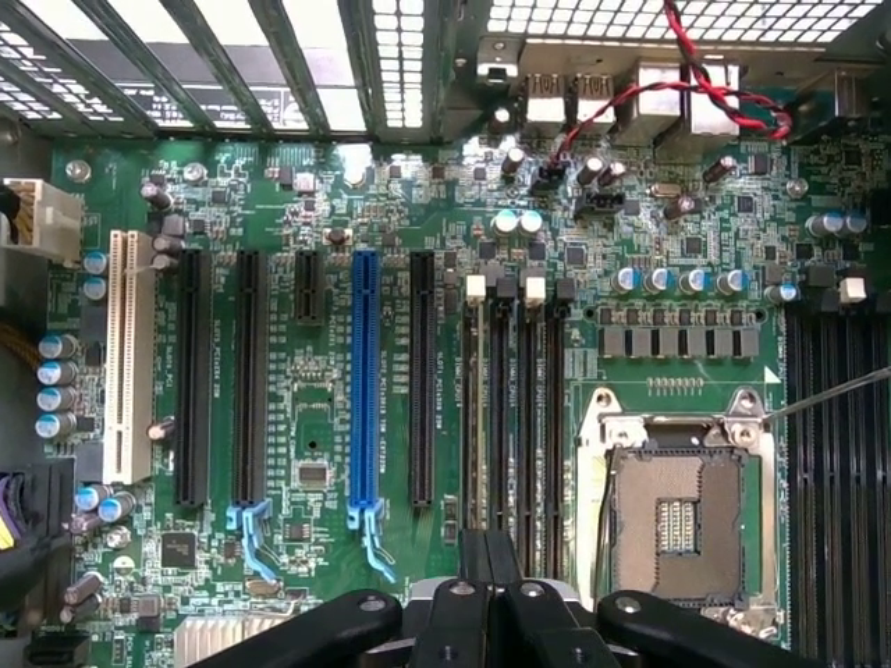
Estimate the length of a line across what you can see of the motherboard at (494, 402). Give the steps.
Physical size ≈ 26.9 cm
Opposite edges: (54, 404), (785, 401)
Apparent size = √((785 − 54)² + (404 − 401)²) = 731 px
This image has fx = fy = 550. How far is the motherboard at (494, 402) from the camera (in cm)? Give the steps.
Depth = focal length × physical size ÷ apparent size = 550 × 26.9 ÷ 731 = 20.2 cm
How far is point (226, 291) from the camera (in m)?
0.201
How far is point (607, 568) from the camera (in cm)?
20.2
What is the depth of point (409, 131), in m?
0.197
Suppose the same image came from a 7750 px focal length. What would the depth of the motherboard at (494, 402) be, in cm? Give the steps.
Depth = focal length × physical size ÷ apparent size = 7750 × 26.9 ÷ 731 = 285.2 cm
